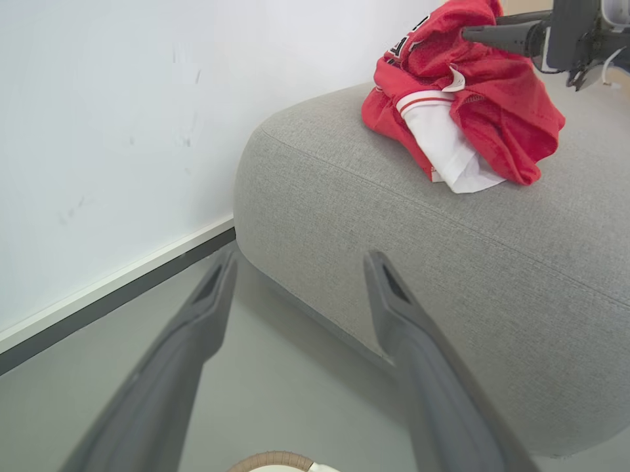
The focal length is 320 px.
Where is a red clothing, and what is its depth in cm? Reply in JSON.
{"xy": [488, 111], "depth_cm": 31.0}
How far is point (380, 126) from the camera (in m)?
0.363
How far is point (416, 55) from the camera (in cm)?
34.5
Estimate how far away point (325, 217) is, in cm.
37.7
